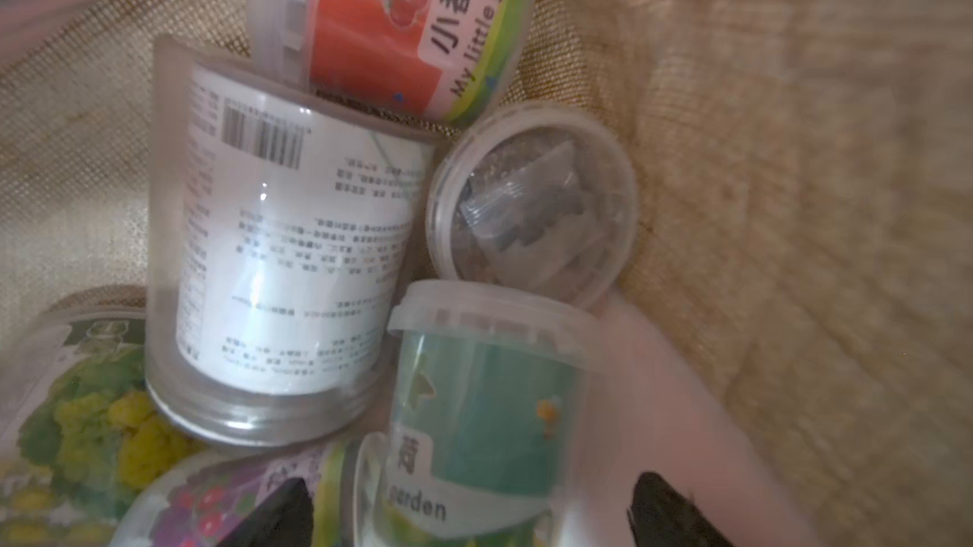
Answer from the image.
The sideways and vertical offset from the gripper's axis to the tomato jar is 20mm left and 100mm up.
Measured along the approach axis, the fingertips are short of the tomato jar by 52mm.
